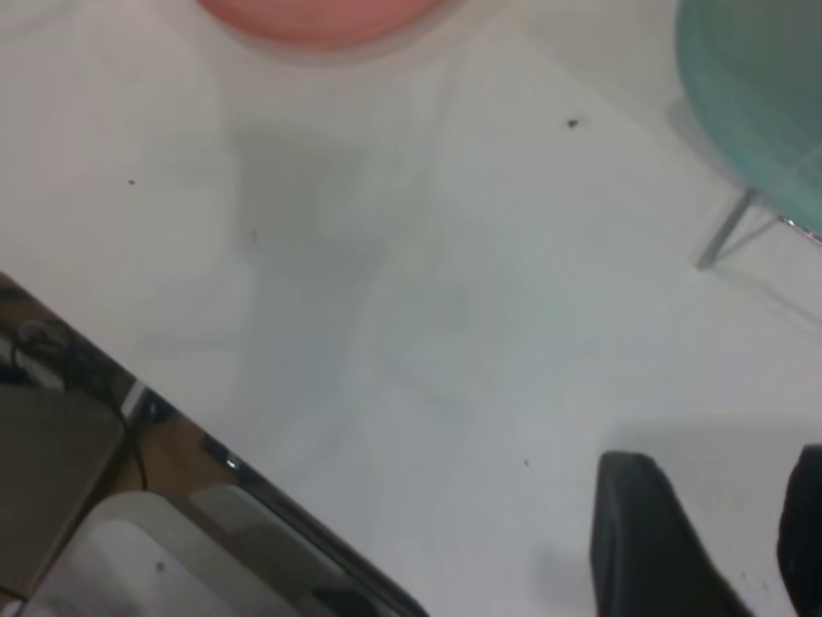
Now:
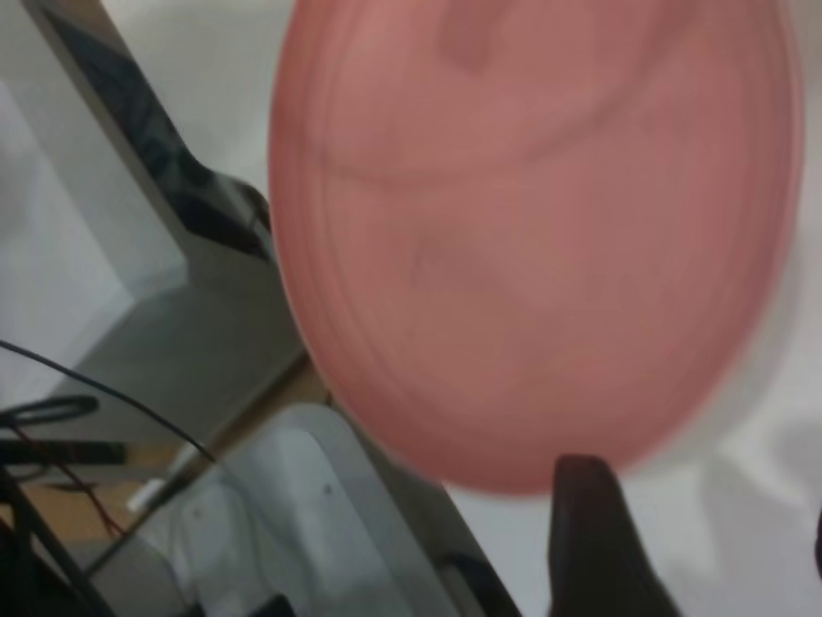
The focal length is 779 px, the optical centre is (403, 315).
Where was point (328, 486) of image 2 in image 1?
[159, 563]
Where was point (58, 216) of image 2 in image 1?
out of view
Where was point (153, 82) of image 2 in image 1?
out of view
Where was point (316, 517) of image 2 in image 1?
[156, 598]
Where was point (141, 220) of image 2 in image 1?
out of view
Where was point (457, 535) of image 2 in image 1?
[303, 571]
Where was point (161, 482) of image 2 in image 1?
out of view
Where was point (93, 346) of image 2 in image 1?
out of view
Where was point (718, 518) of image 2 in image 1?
[464, 398]
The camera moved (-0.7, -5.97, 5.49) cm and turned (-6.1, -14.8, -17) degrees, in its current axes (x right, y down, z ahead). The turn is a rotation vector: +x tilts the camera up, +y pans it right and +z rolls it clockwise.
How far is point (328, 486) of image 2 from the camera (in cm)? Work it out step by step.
Same point in image 1: (159, 563)
Lens distortion: small
Without the rotation = (159, 563) rotated by (6.1, 14.8, 17) degrees = (324, 418)
Shift in y = 418 - 486 = -68 px
Pixels from centre = 418 - 315 = 103 px
Depth = (focal length * move down - pixels from centre * move ahead) / shift = (779 * (-5.97) - 103 * 5.49) / (-68) = (-4650.63 - 565.47) / (-68) = -5216.1 / (-68) = 76.7 cm
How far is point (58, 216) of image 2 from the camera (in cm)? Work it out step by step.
Same point in image 1: out of view, so can't triangulate
Depth: about 114.4 cm
